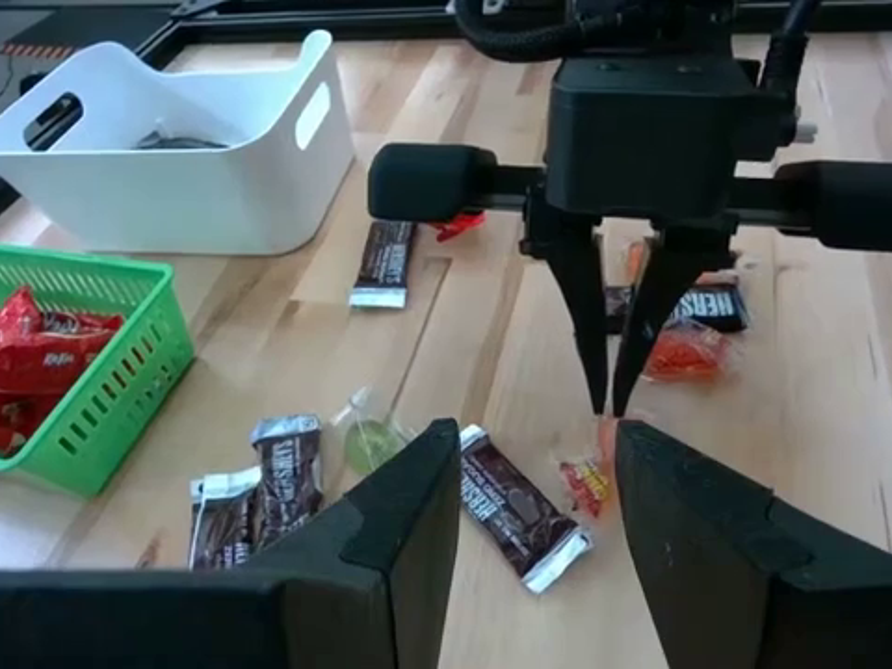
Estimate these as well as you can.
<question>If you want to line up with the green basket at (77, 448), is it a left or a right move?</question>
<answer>left</answer>
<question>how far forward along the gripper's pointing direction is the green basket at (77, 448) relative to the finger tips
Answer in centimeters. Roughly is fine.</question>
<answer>13 cm</answer>
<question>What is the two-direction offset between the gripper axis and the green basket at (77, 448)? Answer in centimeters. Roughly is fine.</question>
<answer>19 cm to the left, then 8 cm down</answer>
